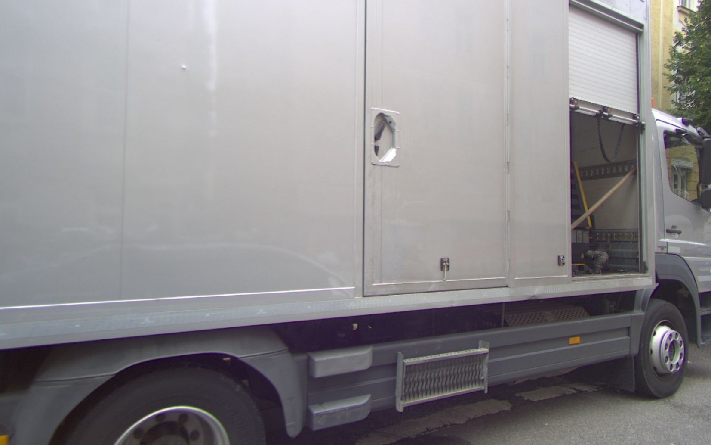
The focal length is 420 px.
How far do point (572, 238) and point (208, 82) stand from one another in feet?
8.52

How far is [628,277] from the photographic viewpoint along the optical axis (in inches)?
133

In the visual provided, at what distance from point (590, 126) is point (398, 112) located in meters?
2.58

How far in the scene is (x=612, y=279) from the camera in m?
3.27

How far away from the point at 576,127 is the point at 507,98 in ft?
6.07

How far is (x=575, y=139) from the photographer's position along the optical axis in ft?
13.6

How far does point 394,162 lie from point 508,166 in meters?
0.87

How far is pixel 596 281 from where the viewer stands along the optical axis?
3.19m

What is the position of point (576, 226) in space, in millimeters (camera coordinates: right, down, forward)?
(1934, 36, 3713)

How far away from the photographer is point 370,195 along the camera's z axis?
2.22 meters

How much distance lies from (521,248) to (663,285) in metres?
1.85

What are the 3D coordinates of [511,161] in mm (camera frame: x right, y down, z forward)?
(1020, -381, 2771)

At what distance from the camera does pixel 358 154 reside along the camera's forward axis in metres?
2.19

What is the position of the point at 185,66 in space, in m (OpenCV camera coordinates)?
(-0.72, -0.64, 1.80)

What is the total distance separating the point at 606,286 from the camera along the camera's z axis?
3181 millimetres

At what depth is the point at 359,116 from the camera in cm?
220

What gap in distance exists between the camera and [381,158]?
230cm

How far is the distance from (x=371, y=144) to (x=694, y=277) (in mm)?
4024
